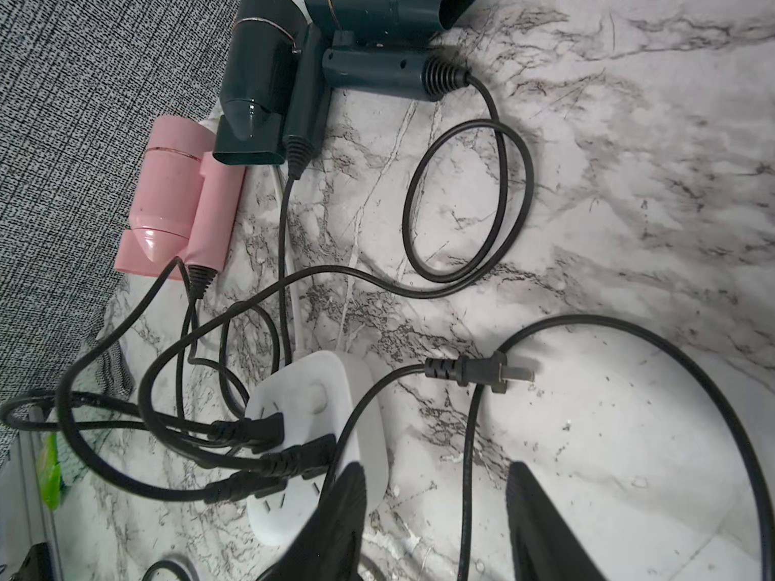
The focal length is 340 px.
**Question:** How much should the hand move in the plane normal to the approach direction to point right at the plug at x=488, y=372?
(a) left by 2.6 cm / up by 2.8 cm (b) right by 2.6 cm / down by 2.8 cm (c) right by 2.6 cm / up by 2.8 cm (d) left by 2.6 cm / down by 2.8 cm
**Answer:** b

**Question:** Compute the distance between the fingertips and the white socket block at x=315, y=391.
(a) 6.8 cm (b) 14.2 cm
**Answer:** b

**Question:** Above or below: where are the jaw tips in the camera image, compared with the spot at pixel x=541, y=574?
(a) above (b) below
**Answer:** a

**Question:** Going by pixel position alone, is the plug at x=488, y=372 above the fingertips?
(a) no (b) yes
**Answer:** b

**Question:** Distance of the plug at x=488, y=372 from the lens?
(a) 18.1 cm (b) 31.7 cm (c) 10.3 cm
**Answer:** a

